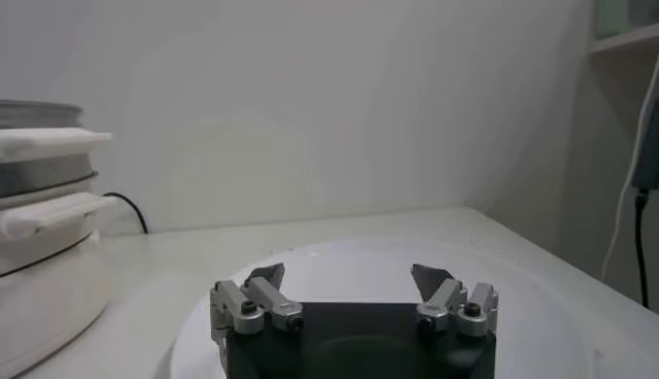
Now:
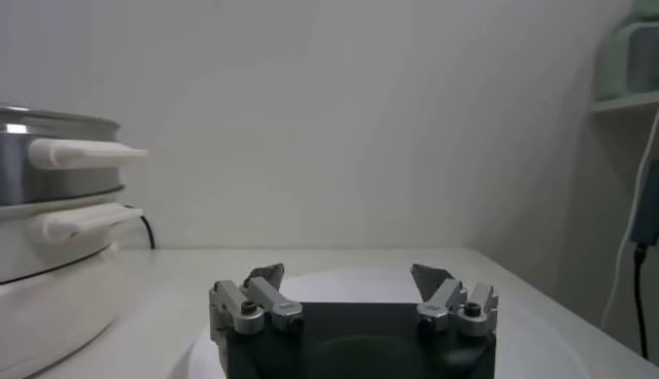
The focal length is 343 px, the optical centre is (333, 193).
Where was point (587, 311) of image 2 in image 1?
[588, 259]
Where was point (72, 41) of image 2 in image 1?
[26, 20]
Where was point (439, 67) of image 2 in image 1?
[424, 17]
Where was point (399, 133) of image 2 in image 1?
[386, 92]
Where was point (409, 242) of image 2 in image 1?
[405, 205]
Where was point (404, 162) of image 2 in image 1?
[394, 123]
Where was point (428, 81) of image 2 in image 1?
[414, 34]
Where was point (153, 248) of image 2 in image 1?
[145, 233]
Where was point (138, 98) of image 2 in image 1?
[108, 78]
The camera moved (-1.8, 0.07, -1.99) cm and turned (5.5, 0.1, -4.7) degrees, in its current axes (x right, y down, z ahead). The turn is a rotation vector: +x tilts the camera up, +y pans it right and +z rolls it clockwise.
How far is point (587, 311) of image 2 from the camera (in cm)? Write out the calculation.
In image 1: (588, 259)
Lens distortion: small
Corrected for the turn = (588, 259) rotated by (-5.5, -0.1, 4.7) degrees = (586, 315)
Disparity in y = 315 − 311 = 4 px, too small to triangulate
Depth ≈ 72.0 cm
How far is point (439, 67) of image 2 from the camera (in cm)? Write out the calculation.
In image 1: (424, 17)
Lens distortion: small
Corrected for the turn = (424, 17) rotated by (-5.5, -0.1, 4.7) degrees = (432, 64)
Disparity in x = 432 − 439 = -7 px, too small to triangulate
Depth ≈ 64.1 cm
